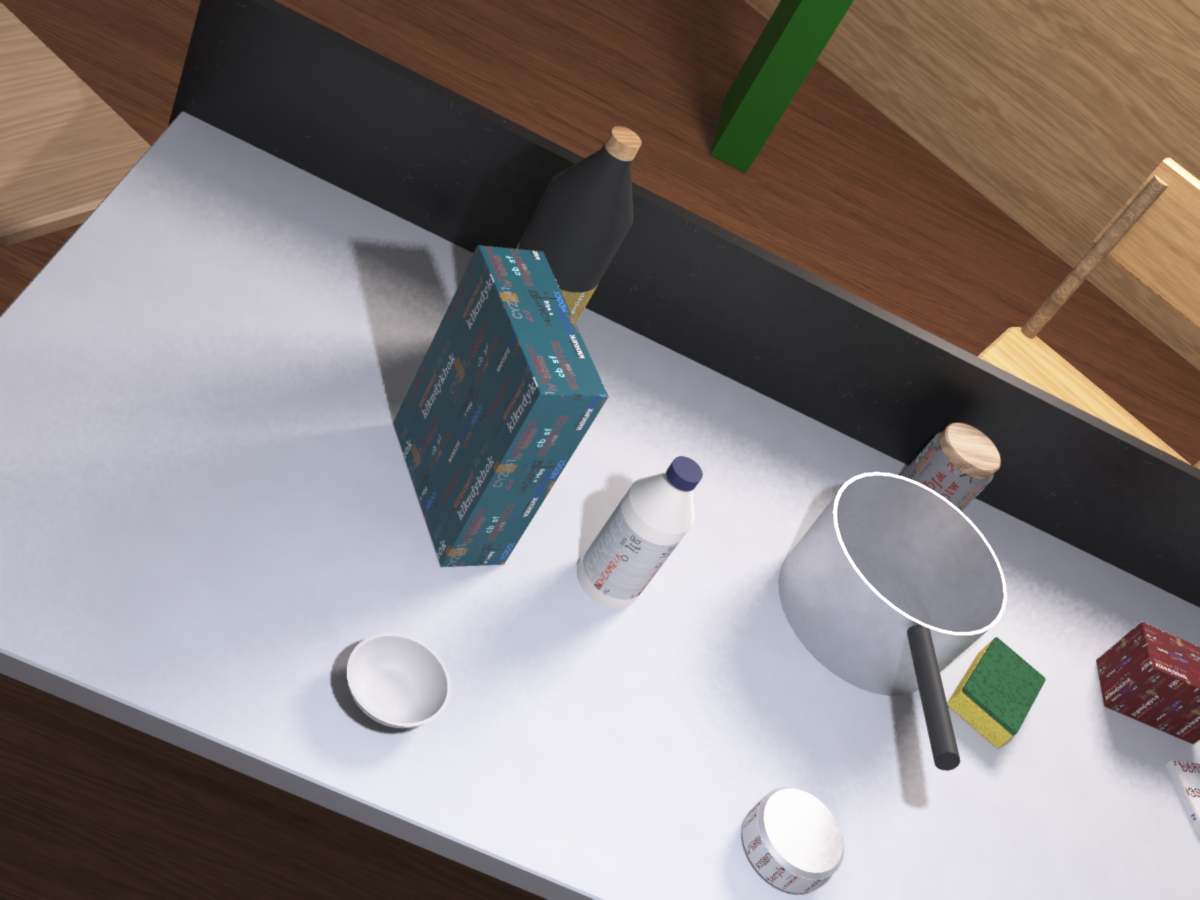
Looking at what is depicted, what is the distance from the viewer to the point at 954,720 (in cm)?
139.1

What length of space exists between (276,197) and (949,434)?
784 mm

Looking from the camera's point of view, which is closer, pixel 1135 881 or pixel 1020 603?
pixel 1135 881

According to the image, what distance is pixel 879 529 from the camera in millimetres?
1479

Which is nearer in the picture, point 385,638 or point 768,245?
point 385,638

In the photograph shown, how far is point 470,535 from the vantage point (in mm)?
1212

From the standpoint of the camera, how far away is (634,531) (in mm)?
1225

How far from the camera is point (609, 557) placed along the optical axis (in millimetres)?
1256

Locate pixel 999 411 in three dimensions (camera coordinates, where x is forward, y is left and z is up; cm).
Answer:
(157.7, -46.1, 4.4)

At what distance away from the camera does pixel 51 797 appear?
5.410 feet

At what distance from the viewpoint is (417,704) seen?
1124 mm

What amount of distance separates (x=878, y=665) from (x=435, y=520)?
45.5 centimetres

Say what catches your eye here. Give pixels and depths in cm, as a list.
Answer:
- box (496, 406): 114.7 cm
- bowl (398, 680): 113.3 cm

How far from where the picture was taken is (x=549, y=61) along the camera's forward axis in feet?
10.984

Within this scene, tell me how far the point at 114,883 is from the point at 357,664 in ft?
2.334

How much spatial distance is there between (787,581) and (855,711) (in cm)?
14.6

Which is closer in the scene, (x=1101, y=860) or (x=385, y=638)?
(x=385, y=638)

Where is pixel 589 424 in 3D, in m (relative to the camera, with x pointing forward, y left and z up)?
(1.141, 0.009, 0.021)
